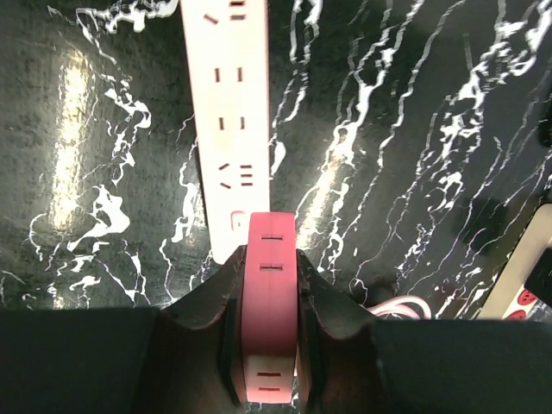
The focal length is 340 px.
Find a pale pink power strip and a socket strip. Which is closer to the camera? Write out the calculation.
Pale pink power strip: pixel (269, 299), depth ≈ 10.2 cm
Socket strip: pixel (225, 30), depth ≈ 17.9 cm
Compare the depths: 10.2 < 17.9
Answer: pale pink power strip
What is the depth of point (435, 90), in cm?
27.0
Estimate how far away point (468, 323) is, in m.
0.034
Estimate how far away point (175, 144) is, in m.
0.231
